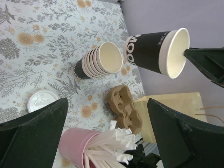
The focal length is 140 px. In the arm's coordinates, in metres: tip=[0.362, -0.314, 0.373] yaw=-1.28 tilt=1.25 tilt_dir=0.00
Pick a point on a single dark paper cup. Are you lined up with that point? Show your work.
Single dark paper cup: at (154, 52)
Going straight down, the gripper lands at: (32, 114)
Error right in the image: about 0.103 m
Error up in the image: about 0.097 m
Image right, in the arm's axes = (cos(yaw), sin(yaw)) = (cos(-1.28), sin(-1.28)) = (0.287, -0.958)
Image up, in the arm's axes = (-sin(yaw), cos(yaw)) = (0.958, 0.287)
Move = error right * image right + error up * image up = 0.103 * (0.287, -0.958) + 0.097 * (0.958, 0.287) = (0.122, -0.071) m
Target = tip + move = (0.362, -0.314) + (0.122, -0.071) = (0.484, -0.385) m
Length of the move = sqrt(0.122^2 + (-0.071)^2) = 0.141 m
Lined up (within 0.02 m)? 0.141 >= 0.02, so no
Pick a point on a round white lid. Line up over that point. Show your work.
Round white lid: at (40, 100)
Going straight down, the gripper lands at: (32, 114)
Error right in the image: about 0.011 m
Error up in the image: about 0.040 m
Image right, in the arm's axes = (cos(yaw), sin(yaw)) = (cos(-1.28), sin(-1.28)) = (0.287, -0.958)
Image up, in the arm's axes = (-sin(yaw), cos(yaw)) = (0.958, 0.287)
Move = error right * image right + error up * image up = 0.011 * (0.287, -0.958) + 0.040 * (0.958, 0.287) = (0.041, 0.001) m
Target = tip + move = (0.362, -0.314) + (0.041, 0.001) = (0.403, -0.313) m
Length of the move = sqrt(0.041^2 + 0.001^2) = 0.041 m
Lined up before moving (within 0.02 m)? 0.041 >= 0.02, so no
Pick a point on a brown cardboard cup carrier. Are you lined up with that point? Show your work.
Brown cardboard cup carrier: at (124, 108)
Going straight down, the gripper lands at: (32, 114)
Error right in the image: about 0.313 m
Error up in the image: about 0.034 m
Image right, in the arm's axes = (cos(yaw), sin(yaw)) = (cos(-1.28), sin(-1.28)) = (0.287, -0.958)
Image up, in the arm's axes = (-sin(yaw), cos(yaw)) = (0.958, 0.287)
Move = error right * image right + error up * image up = 0.313 * (0.287, -0.958) + 0.034 * (0.958, 0.287) = (0.122, -0.290) m
Target = tip + move = (0.362, -0.314) + (0.122, -0.290) = (0.484, -0.604) m
Length of the move = sqrt(0.122^2 + (-0.290)^2) = 0.315 m
Lined up (within 0.02 m)? 0.315 >= 0.02, so no
